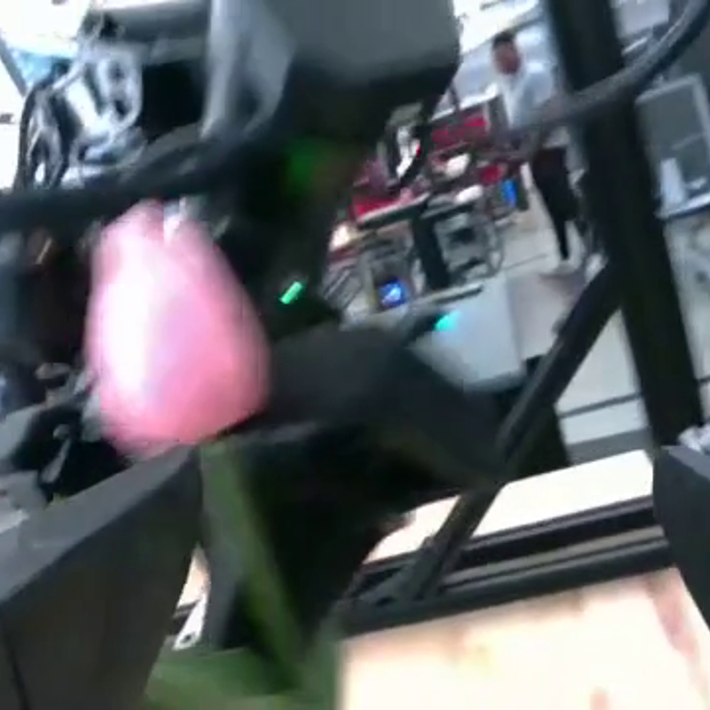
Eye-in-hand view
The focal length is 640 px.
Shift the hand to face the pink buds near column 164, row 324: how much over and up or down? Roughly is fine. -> 2 inches to the left / 1 inch up.
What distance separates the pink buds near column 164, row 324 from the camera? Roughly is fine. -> 5 inches.
